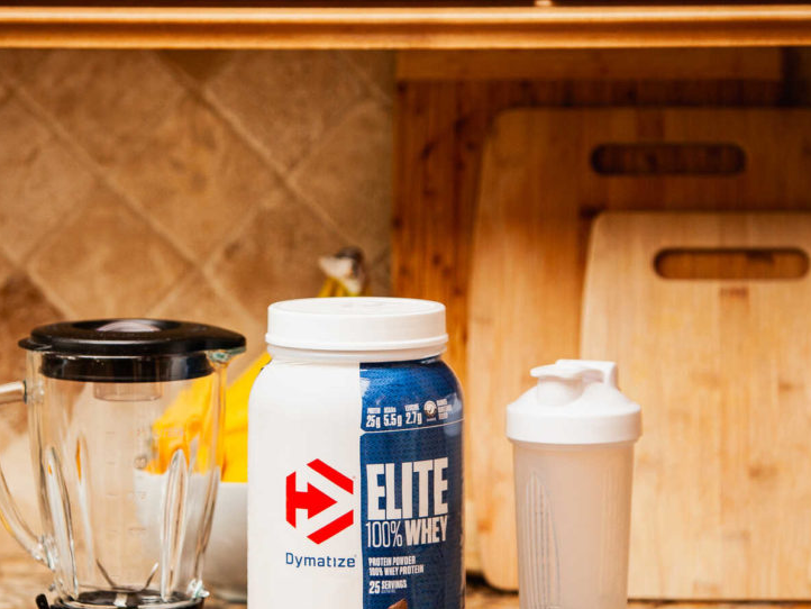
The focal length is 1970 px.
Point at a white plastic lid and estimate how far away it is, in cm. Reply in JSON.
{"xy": [358, 325], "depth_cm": 127.4}
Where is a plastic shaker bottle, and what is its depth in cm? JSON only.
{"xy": [573, 512], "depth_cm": 134.4}
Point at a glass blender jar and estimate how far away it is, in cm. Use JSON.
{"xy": [117, 478], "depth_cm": 137.8}
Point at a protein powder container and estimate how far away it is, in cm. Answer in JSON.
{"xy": [355, 492], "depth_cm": 127.5}
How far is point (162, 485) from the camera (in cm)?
138.1
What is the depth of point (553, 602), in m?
1.36
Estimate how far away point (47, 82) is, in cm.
166.8
